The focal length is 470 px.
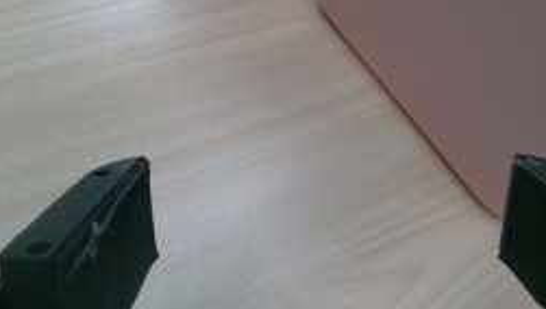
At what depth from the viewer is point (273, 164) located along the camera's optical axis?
0.595 ft

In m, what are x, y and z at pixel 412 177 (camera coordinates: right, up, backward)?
(0.057, -0.009, -0.193)

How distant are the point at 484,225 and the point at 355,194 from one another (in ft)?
0.183

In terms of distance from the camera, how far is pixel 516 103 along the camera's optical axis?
0.159 meters

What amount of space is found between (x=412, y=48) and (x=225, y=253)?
0.109m

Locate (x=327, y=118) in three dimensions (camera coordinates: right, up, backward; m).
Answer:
(0.023, 0.015, -0.198)

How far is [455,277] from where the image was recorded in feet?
0.574

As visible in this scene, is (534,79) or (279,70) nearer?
(534,79)

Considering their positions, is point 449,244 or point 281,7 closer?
point 449,244

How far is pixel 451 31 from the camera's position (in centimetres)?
17.1

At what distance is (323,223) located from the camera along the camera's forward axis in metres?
0.173

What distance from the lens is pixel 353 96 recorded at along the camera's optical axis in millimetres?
207

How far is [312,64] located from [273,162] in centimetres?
5.6

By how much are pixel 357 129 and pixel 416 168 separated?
2.9 cm

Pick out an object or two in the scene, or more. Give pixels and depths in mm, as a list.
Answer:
- box wall (540,22): 141 mm

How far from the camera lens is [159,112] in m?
0.181

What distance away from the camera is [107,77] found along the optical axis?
184 mm
